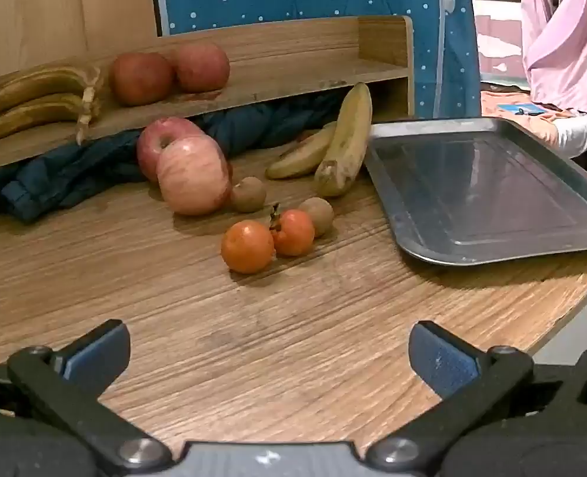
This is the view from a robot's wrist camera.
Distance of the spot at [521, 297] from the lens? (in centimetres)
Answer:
About 22.9 centimetres from the camera.
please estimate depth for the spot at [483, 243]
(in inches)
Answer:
11.2 inches from the camera.
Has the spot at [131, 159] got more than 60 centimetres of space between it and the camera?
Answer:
No.
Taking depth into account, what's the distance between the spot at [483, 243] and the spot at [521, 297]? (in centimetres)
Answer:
6.3 centimetres or so.
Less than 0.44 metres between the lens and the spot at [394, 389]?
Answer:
Yes.
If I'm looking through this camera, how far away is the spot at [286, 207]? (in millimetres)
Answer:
Its depth is about 355 millimetres.
